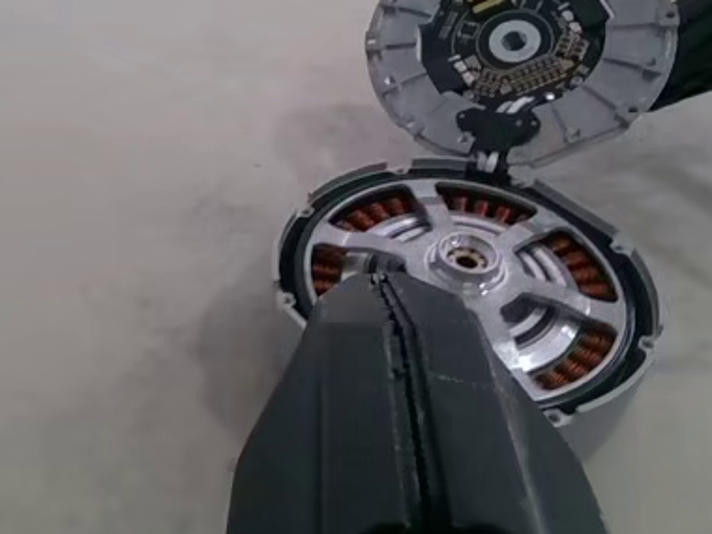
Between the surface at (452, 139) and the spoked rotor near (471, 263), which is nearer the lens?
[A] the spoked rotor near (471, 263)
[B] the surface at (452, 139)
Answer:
[A]
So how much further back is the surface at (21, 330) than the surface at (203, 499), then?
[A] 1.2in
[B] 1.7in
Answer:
[A]
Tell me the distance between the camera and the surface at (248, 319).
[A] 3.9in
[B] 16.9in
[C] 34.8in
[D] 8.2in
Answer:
[D]
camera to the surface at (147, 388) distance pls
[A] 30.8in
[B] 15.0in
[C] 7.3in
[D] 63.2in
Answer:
[C]
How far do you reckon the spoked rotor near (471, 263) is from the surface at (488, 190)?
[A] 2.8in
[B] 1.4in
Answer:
[B]
